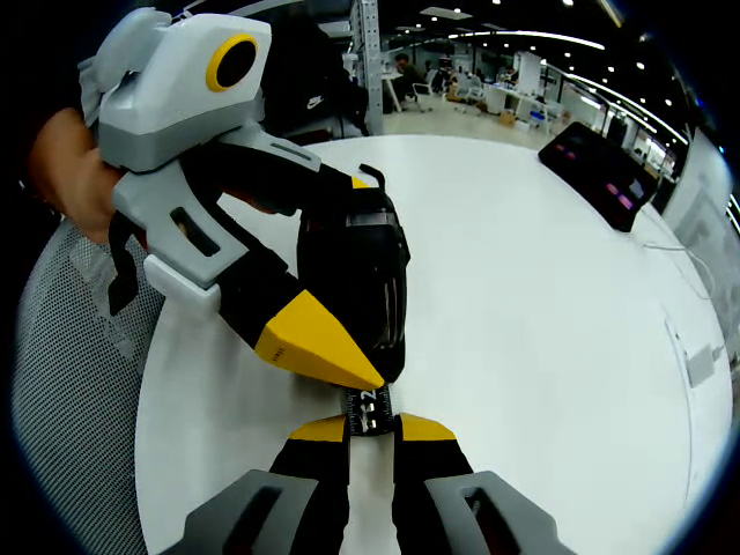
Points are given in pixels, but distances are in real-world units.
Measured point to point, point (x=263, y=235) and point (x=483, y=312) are 220 millimetres apart.
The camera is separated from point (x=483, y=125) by 2526 millimetres.
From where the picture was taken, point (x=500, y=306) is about 161 millimetres away.
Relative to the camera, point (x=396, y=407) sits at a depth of 129 millimetres.
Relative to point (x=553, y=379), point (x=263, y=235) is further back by 108 millimetres.
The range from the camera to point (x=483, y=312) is 159 millimetres.
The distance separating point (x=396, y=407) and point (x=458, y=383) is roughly 40 millimetres.
